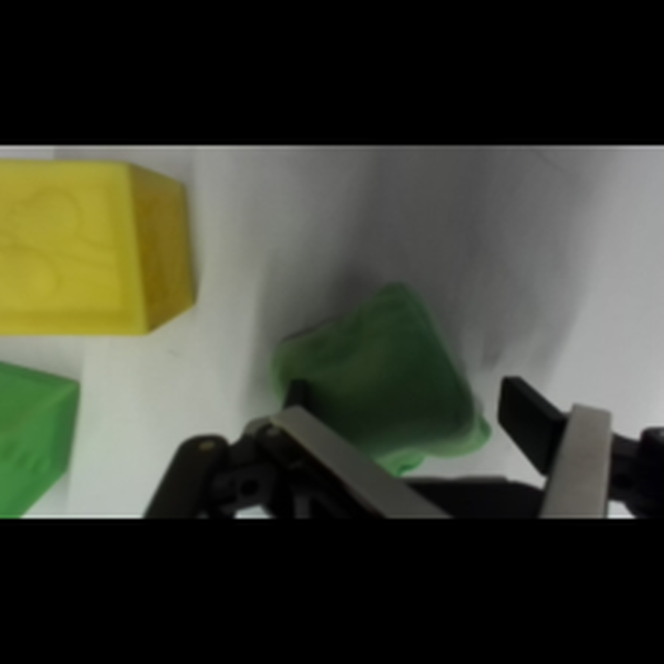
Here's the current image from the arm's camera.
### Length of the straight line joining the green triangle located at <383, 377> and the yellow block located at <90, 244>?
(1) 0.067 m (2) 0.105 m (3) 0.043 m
(2) 0.105 m

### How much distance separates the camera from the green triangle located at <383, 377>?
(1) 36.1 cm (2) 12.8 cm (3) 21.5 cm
(2) 12.8 cm

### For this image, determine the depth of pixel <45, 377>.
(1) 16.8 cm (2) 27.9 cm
(1) 16.8 cm

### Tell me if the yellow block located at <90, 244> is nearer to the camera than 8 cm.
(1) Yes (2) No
(2) No

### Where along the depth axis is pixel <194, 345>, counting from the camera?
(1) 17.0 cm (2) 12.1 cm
(1) 17.0 cm

